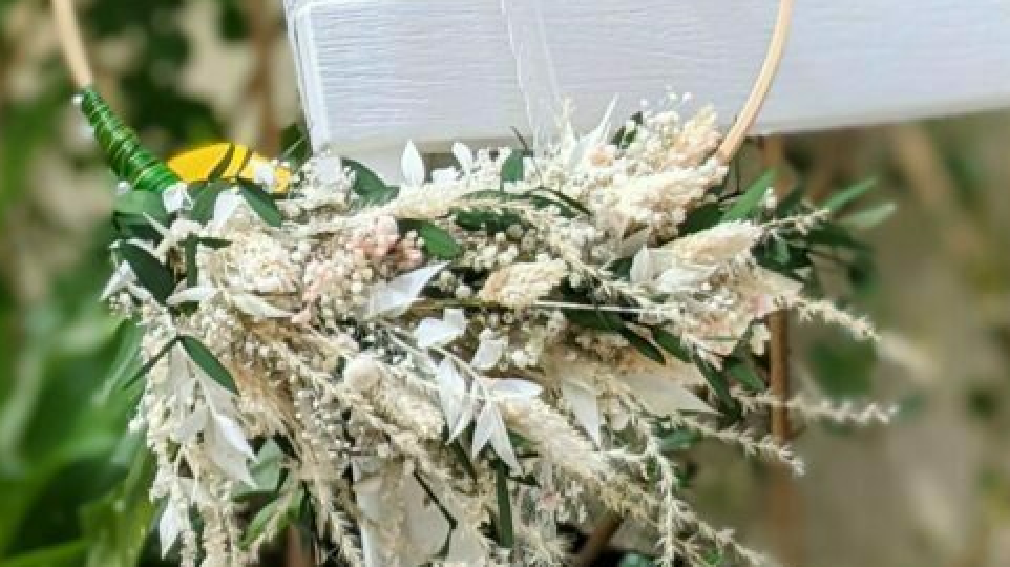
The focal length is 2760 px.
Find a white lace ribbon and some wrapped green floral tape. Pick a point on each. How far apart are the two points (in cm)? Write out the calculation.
White lace ribbon: pixel (534, 66), depth ~ 82.6 cm
Wrapped green floral tape: pixel (122, 145), depth ~ 79.2 cm
Difference across the image ~ 12.2 cm
Depth difference = 82.6 - 79.2 = 3.4 cm
Distance = sqrt(difference across the image**2 + depth difference**2) = sqrt(12.2**2 + 3.4**2) = 12.7 cm
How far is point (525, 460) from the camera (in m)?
0.764
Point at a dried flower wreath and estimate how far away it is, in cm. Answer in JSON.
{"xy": [458, 297], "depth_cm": 75.0}
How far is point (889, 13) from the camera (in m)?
0.892
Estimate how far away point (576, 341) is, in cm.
76.3
